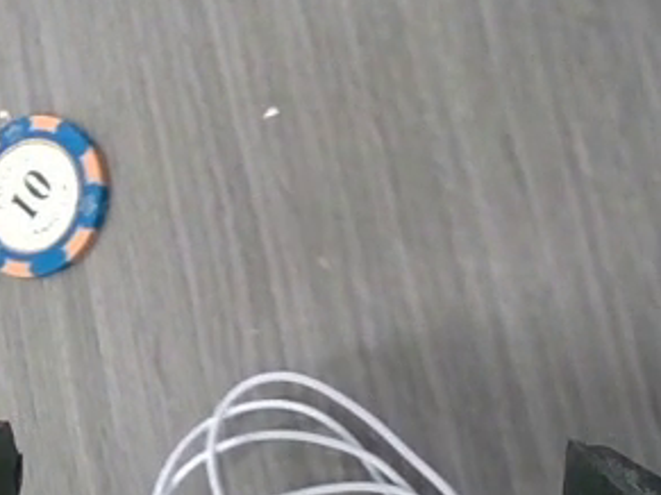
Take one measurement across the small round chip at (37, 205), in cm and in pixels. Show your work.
Real size: about 4.0 cm
Edge pixels: (37, 114), (37, 275)
Apparent size = 275 - 114 = 161 px
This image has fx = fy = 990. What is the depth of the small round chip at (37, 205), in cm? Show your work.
Depth = focal length * real size / apparent size = 990 * 4.0 / 161 = 24.6 cm
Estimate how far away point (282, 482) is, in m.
0.217
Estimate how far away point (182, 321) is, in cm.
22.7
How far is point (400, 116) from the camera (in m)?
0.210
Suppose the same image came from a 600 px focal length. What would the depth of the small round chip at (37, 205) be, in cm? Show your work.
Depth = focal length * real size / apparent size = 600 * 4.0 / 161 = 14.9 cm
